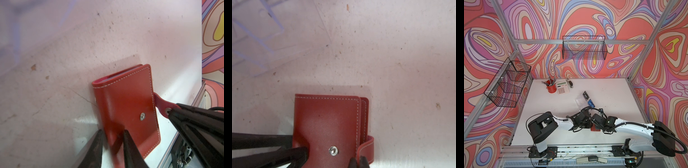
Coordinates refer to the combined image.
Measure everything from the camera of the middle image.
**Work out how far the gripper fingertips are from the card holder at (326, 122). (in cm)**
Roughly 4.6 cm.

